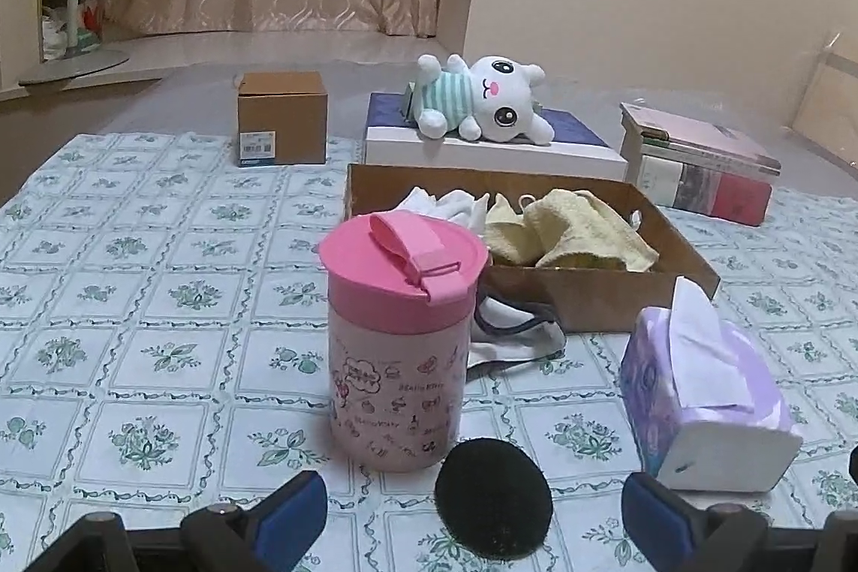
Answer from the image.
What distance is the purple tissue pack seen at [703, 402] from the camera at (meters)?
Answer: 0.330 meters.
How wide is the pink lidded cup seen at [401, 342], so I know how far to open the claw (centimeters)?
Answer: 8.0 centimeters.
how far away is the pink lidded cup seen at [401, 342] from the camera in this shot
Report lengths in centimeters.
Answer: 29.1 centimeters.
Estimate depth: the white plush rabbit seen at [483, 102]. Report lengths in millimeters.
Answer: 678 millimeters.
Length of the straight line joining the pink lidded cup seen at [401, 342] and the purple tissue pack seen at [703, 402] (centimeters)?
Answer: 19.0 centimeters.
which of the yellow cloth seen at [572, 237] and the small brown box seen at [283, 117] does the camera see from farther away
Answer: The small brown box.
